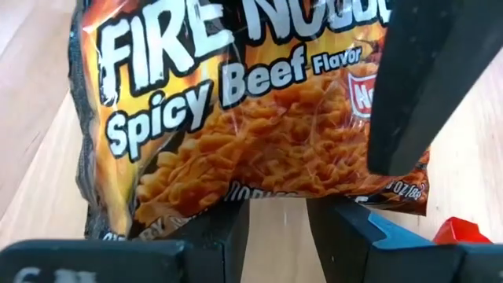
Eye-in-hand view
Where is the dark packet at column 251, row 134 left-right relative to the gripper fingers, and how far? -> 10 millimeters left
